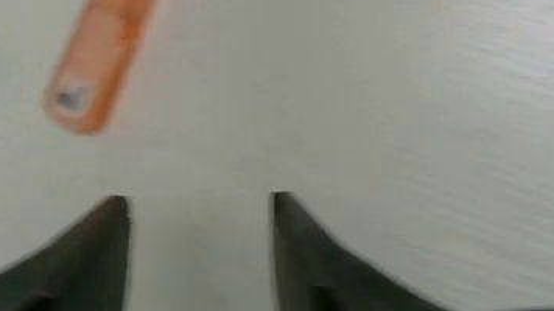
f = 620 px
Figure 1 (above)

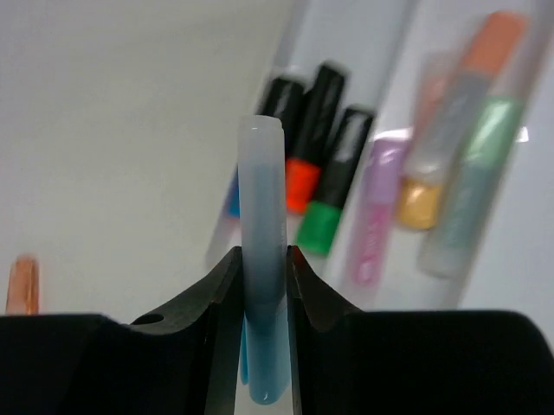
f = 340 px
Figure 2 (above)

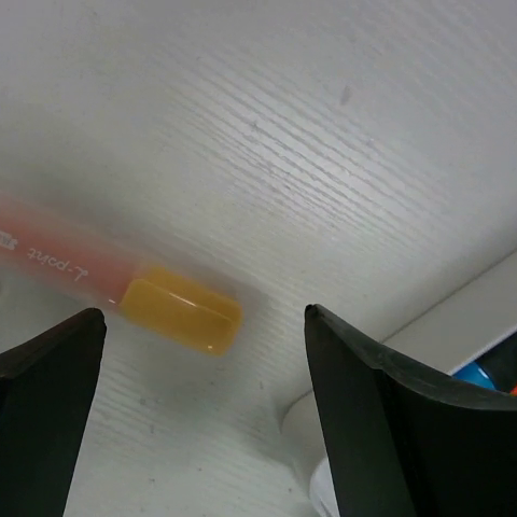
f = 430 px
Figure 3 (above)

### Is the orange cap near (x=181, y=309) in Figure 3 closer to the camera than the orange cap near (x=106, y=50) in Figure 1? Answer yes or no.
Yes

